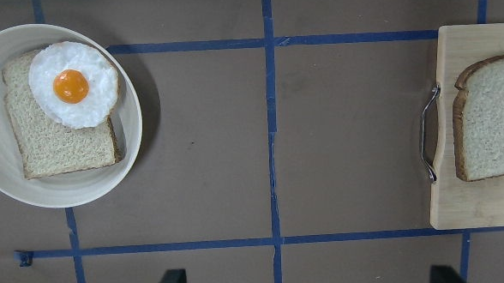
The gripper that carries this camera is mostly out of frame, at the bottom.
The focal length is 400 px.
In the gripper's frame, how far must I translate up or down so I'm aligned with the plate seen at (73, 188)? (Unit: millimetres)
38 down
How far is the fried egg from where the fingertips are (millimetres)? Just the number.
350
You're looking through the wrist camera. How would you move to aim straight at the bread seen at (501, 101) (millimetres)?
237 right and 60 up
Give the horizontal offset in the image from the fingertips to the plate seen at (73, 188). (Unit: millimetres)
243 left
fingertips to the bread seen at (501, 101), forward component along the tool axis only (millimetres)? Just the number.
289
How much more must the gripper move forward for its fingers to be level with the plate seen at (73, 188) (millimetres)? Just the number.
288
